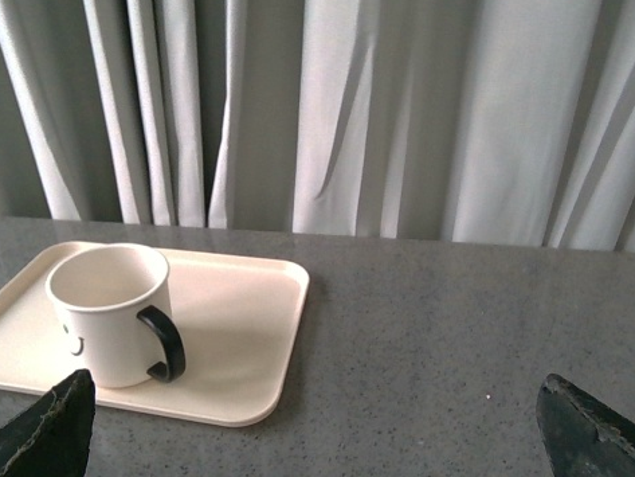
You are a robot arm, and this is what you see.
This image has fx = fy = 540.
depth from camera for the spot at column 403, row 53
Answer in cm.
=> 53.3 cm
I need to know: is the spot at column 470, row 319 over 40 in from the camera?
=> no
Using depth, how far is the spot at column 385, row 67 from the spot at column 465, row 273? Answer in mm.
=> 228 mm
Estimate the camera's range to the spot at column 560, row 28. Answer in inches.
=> 19.3 in
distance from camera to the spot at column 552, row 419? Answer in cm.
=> 9.8 cm
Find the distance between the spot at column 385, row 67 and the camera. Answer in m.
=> 0.532 m
